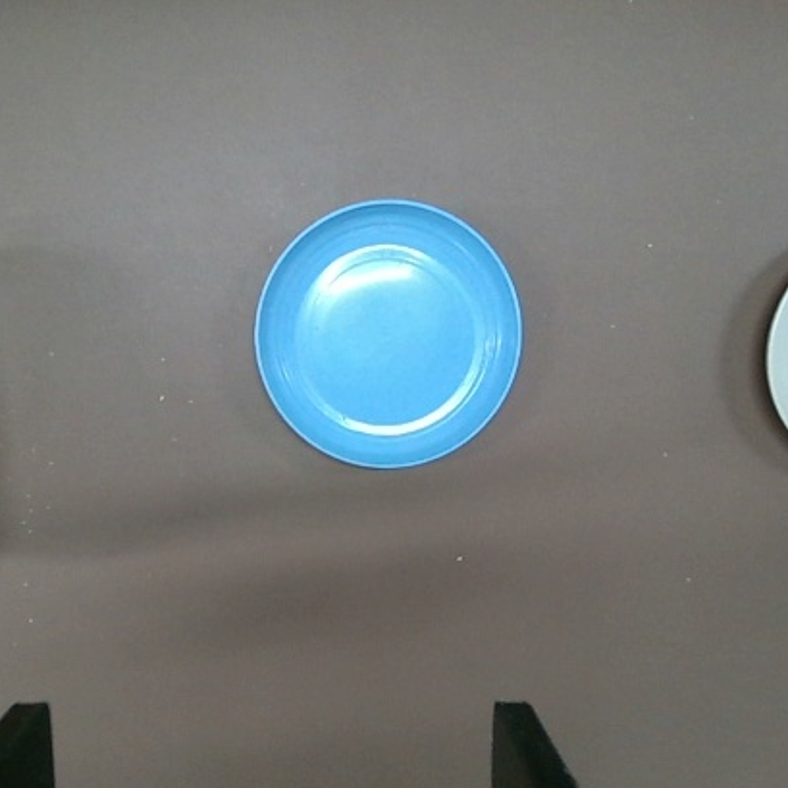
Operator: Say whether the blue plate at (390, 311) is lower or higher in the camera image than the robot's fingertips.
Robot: higher
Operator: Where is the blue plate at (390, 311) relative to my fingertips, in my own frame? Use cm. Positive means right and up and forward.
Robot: (+6.1, +12.1, +41.7)
